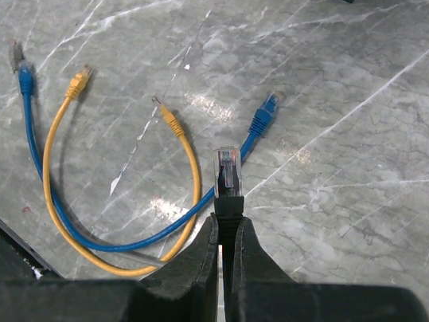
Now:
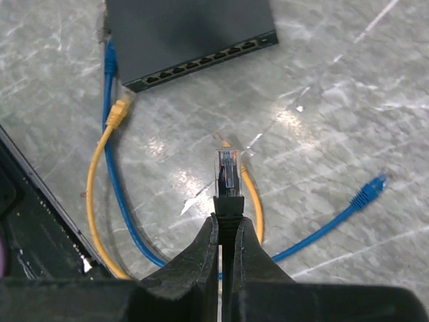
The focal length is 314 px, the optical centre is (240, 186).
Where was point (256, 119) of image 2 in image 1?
[153, 89]
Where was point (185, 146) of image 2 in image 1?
[101, 134]
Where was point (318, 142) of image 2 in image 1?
[210, 89]
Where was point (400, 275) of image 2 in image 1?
[315, 184]
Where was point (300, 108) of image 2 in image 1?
[187, 66]
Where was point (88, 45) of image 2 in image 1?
[8, 79]
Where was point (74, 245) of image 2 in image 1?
[24, 259]
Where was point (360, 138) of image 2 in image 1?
[244, 72]
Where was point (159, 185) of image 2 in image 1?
[86, 177]
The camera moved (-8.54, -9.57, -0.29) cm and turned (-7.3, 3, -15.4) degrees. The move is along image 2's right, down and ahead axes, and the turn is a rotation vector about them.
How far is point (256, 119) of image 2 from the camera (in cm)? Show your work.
Same point in image 1: (153, 89)
Lens distortion: small
Corrected for the turn = (153, 89) rotated by (7.3, -3, 15.4) degrees = (167, 18)
Shift in y = 18 − 119 = -101 px
Pixels from centre = 18 − 186 = -168 px
Depth = (focal length × move down − pixels from centre × move ahead) / shift = (314 × (-9.57) − (-168) × (-0.29)) / (-101) = (-3004.98 − 48.72) / (-101) = -3053.7 / (-101) = 30.2 cm
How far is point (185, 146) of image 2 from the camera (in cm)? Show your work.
Same point in image 1: (101, 134)
Lens distortion: small
Corrected for the turn = (101, 134) rotated by (7.3, -3, 15.4) degrees = (101, 50)
Shift in y = 50 − 146 = -96 px
Pixels from centre = 50 − 186 = -136 px
Depth = (focal length × move down − pixels from centre × move ahead) / shift = (314 × (-9.57) − (-136) × (-0.29)) / (-96) = (-3004.98 − 39.44) / (-96) = -3044.42 / (-96) = 31.7 cm
